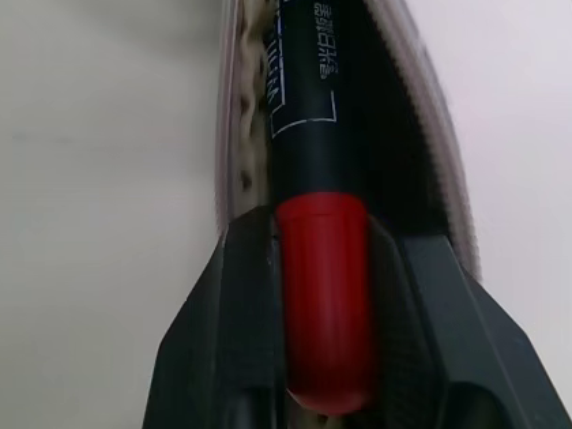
(1) Guess how far the red marker at (315, 206) is from the lens. Answer in centimetres.
Solution: 8.8 cm
(2) Say the depth of the point at (206, 278). Answer in centimetres.
Solution: 7.6 cm
(3) How far away from the viewer does the point at (146, 22) sit? Answer in centimetres.
Solution: 15.3 cm
(4) What's the camera's distance to the point at (170, 392)? Answer in centimetres.
Solution: 6.1 cm
(5) From this vantage point, how far off is the point at (259, 135)? Answer in centimetres.
Solution: 10.7 cm
(6) Tell me the distance from the viewpoint to the point at (324, 307). Answer in centimetres.
Solution: 8.0 cm
